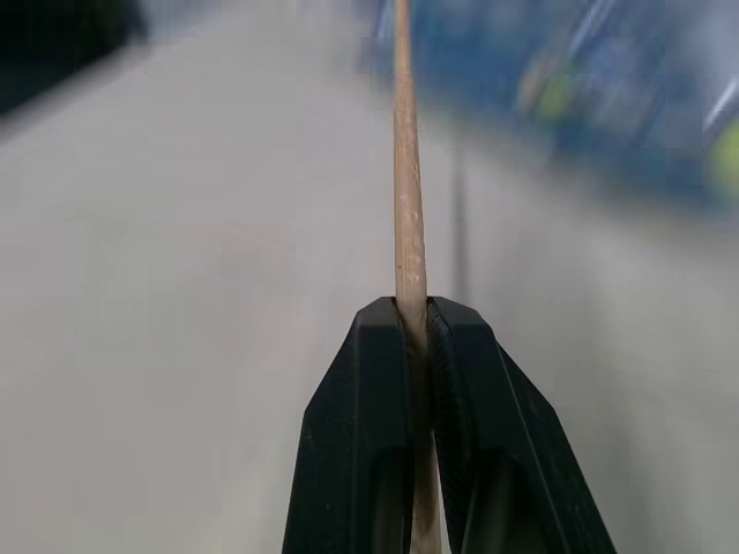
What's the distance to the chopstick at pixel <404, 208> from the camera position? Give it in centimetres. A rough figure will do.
Estimated at 10 centimetres.

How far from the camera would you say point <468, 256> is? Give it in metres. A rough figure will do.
0.22 metres.

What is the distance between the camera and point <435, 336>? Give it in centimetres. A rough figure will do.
It's roughly 8 centimetres from the lens.

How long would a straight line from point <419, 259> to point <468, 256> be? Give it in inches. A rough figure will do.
About 5 inches, straight-line.

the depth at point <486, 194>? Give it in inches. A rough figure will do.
It's 10 inches away.

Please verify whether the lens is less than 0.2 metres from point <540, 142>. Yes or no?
no

